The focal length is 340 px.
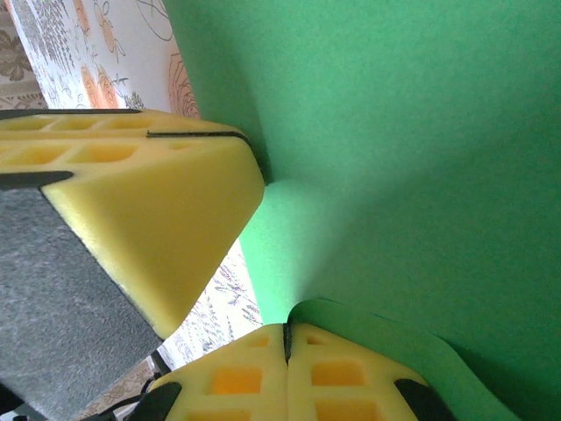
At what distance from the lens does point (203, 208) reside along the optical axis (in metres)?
0.066

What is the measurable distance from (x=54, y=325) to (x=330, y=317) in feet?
0.186

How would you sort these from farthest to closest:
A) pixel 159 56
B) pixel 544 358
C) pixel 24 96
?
pixel 24 96 > pixel 159 56 > pixel 544 358

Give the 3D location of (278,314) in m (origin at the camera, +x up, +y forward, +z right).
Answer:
(-0.032, 0.105, -0.001)

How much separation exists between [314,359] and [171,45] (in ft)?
0.301

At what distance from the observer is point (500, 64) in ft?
0.120

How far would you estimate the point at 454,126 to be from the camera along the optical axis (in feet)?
0.140

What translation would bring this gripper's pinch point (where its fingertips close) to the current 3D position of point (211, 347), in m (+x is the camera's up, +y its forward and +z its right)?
(-0.044, 0.105, -0.043)

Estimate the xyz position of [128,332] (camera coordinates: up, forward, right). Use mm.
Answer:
(-23, 63, -29)

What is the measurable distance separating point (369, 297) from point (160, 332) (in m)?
0.041

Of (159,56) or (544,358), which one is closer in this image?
(544,358)

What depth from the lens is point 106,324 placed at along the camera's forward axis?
0.061 meters

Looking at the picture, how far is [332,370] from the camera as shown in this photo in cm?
7.0

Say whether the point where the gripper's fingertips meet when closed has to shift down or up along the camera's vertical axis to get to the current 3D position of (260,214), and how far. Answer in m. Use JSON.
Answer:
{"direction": "up", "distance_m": 0.034}

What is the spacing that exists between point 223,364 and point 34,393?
37 mm

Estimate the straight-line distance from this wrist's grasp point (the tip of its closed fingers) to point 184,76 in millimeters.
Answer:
80

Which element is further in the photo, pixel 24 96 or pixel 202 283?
pixel 24 96

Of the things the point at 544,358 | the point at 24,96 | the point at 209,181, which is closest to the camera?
the point at 544,358

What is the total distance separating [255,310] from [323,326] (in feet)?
0.132

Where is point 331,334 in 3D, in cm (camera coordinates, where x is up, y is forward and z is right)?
(-3.0, 8.1, 1.2)

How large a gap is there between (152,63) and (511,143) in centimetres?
11.1

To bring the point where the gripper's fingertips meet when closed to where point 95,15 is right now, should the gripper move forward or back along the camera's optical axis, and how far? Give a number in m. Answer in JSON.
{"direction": "forward", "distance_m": 0.054}

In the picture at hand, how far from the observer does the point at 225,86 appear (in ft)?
0.266

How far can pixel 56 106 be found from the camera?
393 mm

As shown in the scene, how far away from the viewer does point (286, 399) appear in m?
0.058

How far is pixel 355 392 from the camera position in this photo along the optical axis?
0.059 metres

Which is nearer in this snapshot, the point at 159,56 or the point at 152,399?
the point at 152,399
